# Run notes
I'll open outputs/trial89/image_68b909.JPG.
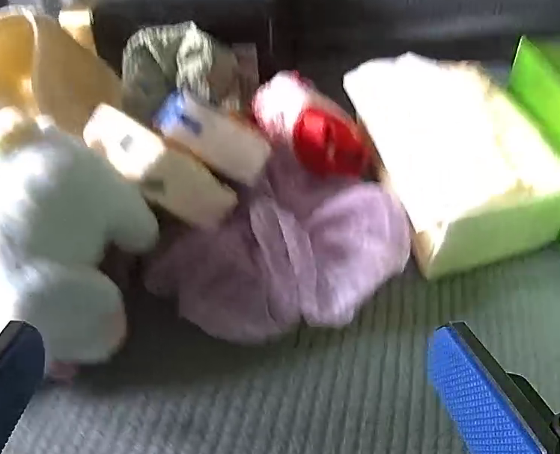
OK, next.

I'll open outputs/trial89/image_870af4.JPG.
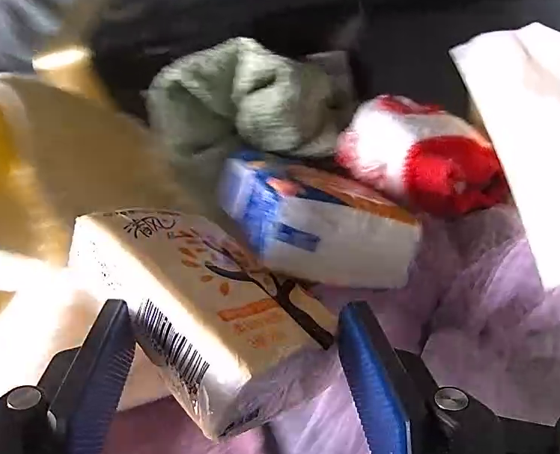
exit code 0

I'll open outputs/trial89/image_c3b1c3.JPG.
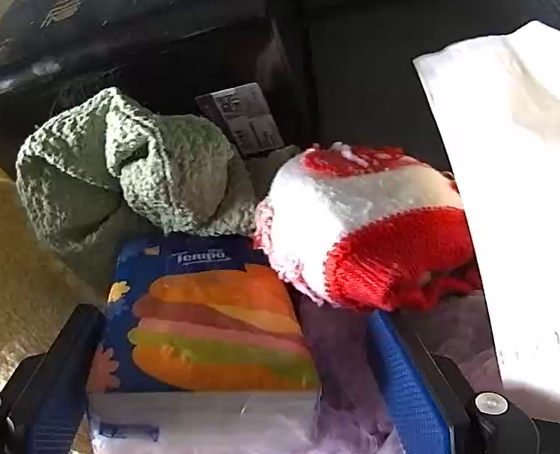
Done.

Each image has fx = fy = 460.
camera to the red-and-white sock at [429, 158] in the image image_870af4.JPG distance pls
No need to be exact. Approximately 15 cm
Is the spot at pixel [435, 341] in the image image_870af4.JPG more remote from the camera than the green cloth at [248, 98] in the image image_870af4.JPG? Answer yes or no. No
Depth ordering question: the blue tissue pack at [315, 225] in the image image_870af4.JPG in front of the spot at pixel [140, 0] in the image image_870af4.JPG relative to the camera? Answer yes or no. Yes
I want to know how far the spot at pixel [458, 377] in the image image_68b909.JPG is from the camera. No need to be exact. Approximately 9 cm
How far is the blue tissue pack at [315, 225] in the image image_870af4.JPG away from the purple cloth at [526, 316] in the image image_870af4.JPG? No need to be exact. Approximately 7 cm
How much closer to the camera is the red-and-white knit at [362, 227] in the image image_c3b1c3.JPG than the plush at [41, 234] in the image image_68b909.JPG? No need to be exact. 3 cm
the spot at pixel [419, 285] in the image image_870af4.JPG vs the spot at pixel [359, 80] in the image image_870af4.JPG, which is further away The spot at pixel [359, 80] in the image image_870af4.JPG
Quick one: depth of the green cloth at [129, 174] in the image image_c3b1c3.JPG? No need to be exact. Approximately 12 cm
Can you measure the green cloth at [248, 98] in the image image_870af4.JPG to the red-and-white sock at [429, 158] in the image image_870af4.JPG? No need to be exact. Approximately 7 cm
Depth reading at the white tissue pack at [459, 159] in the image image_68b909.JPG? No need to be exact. Approximately 20 cm
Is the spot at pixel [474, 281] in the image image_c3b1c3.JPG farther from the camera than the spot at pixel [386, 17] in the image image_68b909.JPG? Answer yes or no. No
